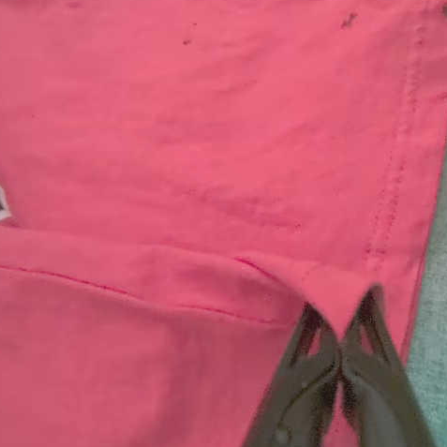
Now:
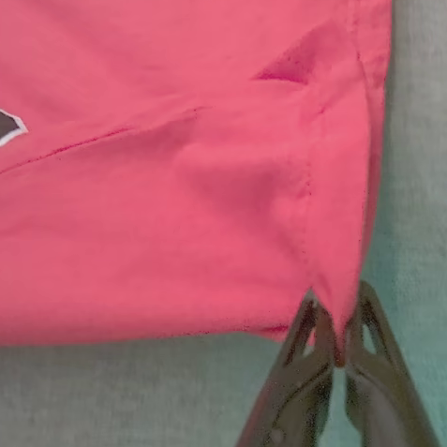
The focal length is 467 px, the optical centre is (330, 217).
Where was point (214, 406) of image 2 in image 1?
out of view
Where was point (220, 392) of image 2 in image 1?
out of view
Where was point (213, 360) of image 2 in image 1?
out of view
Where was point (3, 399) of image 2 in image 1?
out of view
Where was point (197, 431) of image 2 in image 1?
out of view
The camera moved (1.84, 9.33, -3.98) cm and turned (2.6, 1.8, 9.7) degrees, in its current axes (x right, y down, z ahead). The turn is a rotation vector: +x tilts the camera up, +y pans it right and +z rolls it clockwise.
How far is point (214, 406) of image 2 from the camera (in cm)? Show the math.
In image 1: out of view, so can't triangulate
Depth ≈ 13.7 cm
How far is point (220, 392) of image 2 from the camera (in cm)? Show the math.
In image 1: out of view, so can't triangulate
Depth ≈ 13.8 cm
